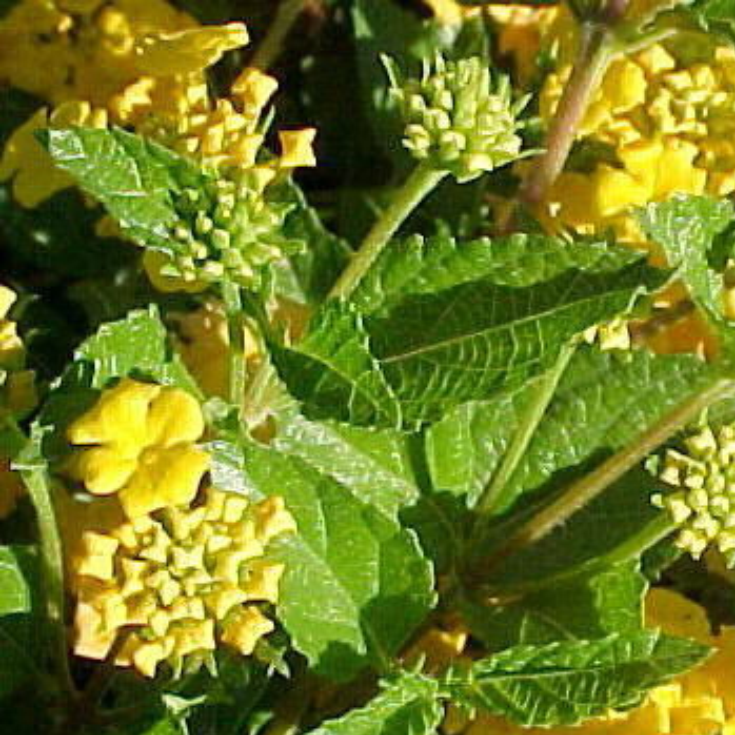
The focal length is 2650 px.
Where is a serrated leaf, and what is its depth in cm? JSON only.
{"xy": [455, 325], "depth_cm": 20.7}
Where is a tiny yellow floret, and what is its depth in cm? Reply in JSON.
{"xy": [142, 447], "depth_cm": 19.8}
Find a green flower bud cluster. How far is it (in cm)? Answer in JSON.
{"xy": [228, 232], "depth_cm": 19.9}
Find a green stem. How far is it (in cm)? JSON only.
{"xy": [609, 470], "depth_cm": 21.4}
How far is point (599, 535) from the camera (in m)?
0.23
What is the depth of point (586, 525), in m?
0.23
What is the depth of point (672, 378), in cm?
22.9
